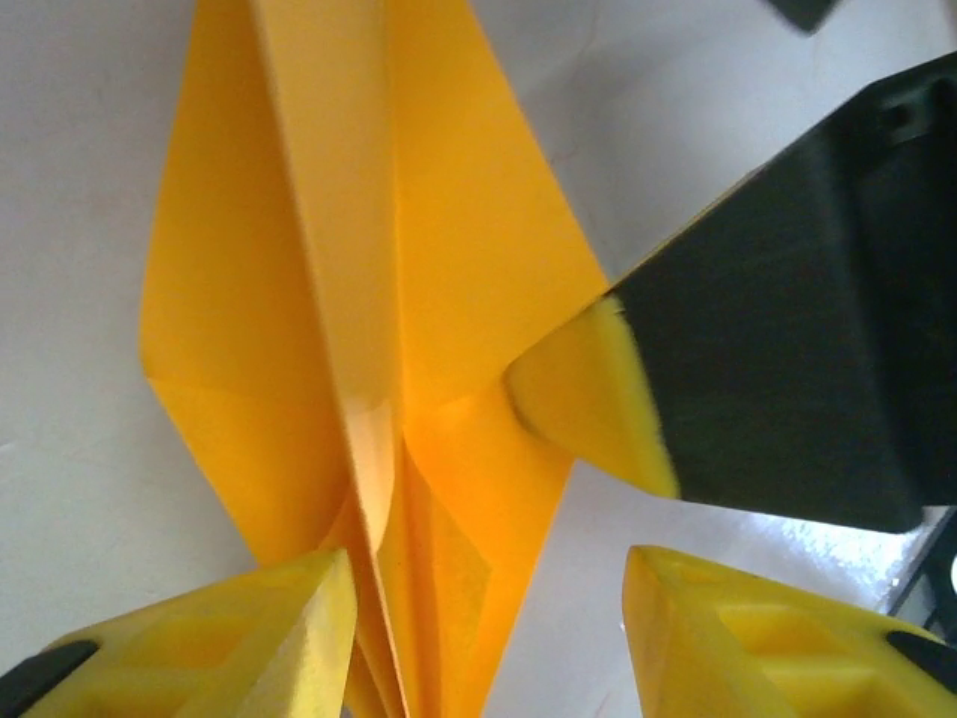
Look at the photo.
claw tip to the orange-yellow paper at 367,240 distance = 7.5 cm
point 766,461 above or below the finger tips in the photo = above
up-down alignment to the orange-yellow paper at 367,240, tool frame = up 3.9 cm
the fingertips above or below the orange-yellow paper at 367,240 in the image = below
